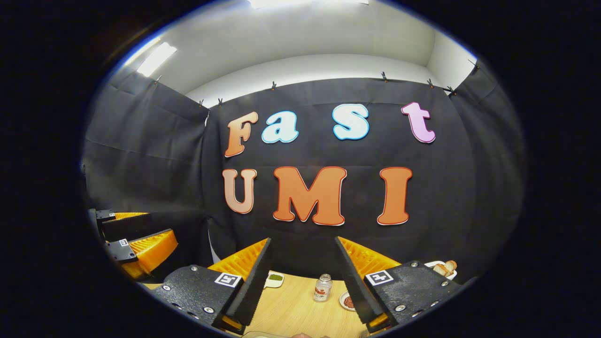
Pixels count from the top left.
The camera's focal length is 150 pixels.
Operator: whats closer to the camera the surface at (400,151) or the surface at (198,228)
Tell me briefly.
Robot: The surface at (400,151), by the look of it.
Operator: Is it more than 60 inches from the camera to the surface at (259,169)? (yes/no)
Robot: No.
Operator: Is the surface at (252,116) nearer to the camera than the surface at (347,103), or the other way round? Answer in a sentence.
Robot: The closer one is the surface at (347,103).
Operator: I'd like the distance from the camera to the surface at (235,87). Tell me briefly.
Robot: 41.8 inches from the camera.
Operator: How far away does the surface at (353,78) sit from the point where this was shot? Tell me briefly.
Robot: 28.7 inches.
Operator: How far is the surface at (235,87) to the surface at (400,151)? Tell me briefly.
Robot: ~55.1 inches
